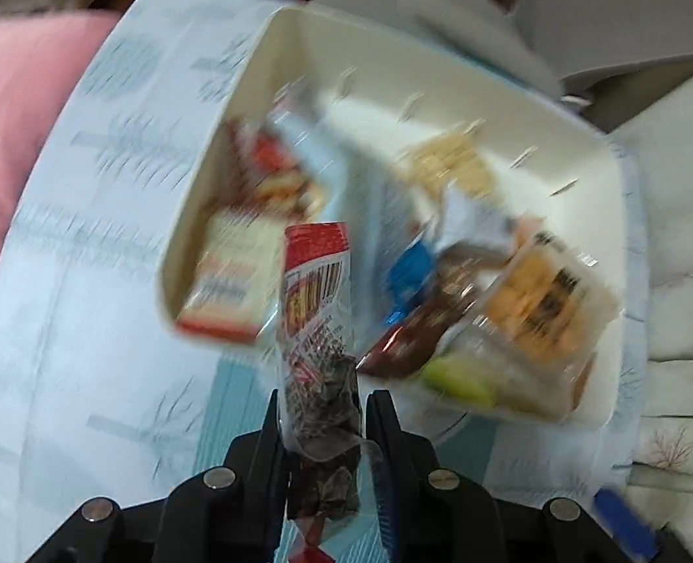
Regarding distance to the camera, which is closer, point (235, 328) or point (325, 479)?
point (325, 479)

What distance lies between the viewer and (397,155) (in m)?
0.334

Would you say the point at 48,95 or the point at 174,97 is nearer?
the point at 174,97

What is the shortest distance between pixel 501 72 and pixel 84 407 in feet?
1.713

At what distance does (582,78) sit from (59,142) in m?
0.645

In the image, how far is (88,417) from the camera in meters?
0.237

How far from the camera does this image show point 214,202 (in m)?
0.232

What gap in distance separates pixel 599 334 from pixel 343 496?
244 millimetres

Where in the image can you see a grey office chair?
(620, 10)

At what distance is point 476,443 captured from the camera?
303mm

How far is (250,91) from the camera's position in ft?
0.800

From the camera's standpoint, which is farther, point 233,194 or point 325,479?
point 233,194

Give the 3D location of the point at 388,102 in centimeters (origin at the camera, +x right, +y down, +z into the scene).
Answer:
(3.7, -15.6, 32.7)

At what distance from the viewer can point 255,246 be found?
0.236 m

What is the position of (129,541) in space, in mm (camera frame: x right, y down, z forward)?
(-43, 52, 59)

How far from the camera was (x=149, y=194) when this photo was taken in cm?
28.0

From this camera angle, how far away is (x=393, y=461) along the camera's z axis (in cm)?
8.5

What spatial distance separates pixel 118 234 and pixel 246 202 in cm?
11.4
